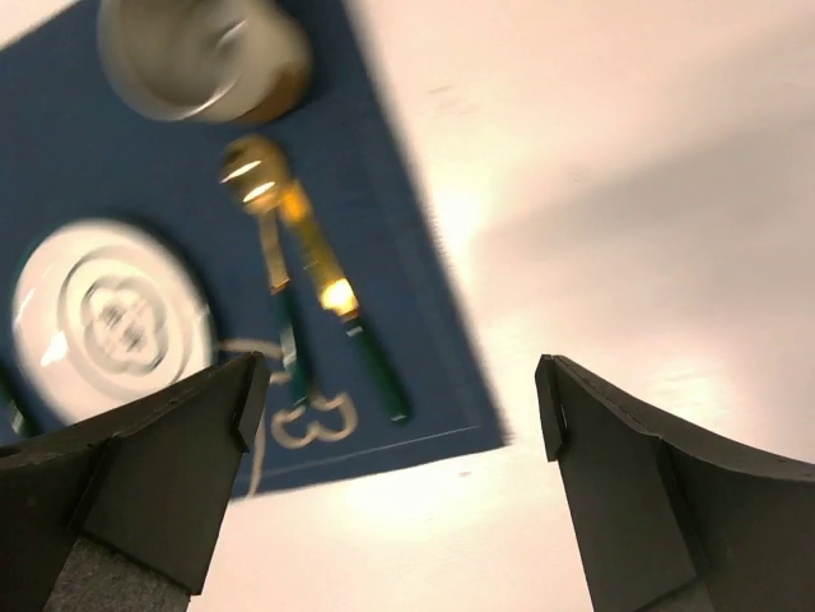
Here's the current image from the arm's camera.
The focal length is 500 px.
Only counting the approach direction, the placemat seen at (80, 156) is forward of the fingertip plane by twenty-three centimetres.
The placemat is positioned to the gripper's left.
